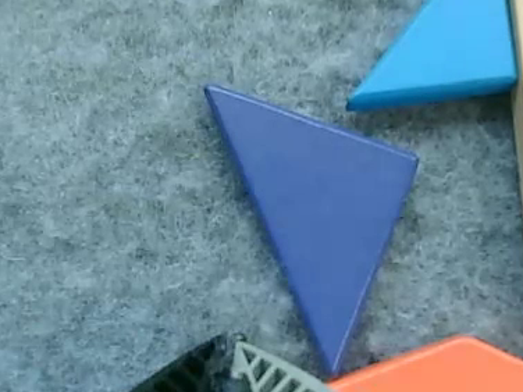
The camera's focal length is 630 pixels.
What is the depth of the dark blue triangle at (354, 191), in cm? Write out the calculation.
True size ≈ 3.3 cm
Endpoints: (266, 231), (416, 165)
Size in pixels = √((416 - 266)² + (231 - 165)²) = 164 px
Depth = focal length · true size / size in pixels = 630 · 3.3 / 164 = 12.7 cm
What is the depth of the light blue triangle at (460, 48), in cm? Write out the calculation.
True size ≈ 2.4 cm
Endpoints: (417, 14), (510, 87)
Size in pixels = √((510 - 417)² + (87 - 14)²) = 118 px
Depth = focal length · true size / size in pixels = 630 · 2.4 / 118 = 12.8 cm
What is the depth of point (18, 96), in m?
0.143
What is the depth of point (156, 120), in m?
0.140
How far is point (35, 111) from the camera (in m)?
0.143
